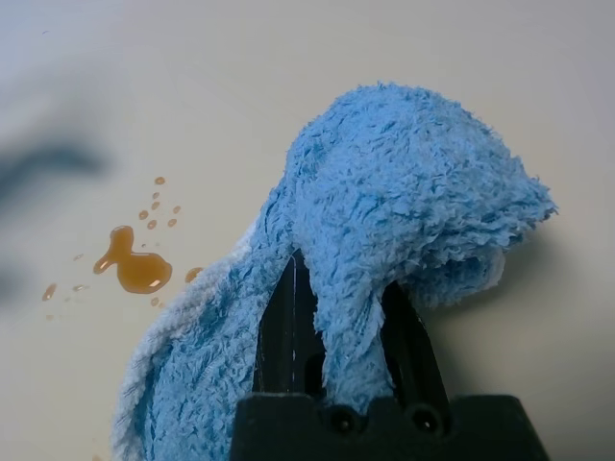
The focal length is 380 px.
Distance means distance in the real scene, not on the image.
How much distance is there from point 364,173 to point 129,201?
0.155 m

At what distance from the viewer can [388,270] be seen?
0.089 m

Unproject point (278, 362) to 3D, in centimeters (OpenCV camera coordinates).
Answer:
(-0.5, 2.8, 8.1)

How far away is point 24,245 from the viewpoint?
21.0 cm

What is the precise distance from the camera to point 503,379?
0.107m

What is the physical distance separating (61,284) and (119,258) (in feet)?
0.111

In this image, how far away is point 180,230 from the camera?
17.8cm

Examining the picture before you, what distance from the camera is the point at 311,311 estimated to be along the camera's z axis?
90 millimetres

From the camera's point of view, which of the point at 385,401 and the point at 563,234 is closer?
the point at 385,401

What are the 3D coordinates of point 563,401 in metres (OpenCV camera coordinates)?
(0.069, 0.046, 0.099)

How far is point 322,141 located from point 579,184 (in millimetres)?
90

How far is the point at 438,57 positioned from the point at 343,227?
13.4 centimetres

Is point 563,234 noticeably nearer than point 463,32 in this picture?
Yes

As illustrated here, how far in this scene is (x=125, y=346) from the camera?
0.505 feet

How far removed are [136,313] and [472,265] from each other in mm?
133

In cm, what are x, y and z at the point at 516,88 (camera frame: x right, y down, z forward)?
(8.8, -5.8, 15.4)

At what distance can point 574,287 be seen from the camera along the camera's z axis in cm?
11.0

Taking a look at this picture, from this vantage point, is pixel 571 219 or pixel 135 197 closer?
pixel 571 219

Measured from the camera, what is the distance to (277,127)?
193 millimetres

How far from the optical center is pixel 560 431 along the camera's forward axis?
0.098m

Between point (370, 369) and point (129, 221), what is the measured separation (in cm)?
15.7

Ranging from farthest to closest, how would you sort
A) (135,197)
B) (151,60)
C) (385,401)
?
(151,60), (135,197), (385,401)

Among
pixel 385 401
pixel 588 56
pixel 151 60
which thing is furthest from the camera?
pixel 151 60
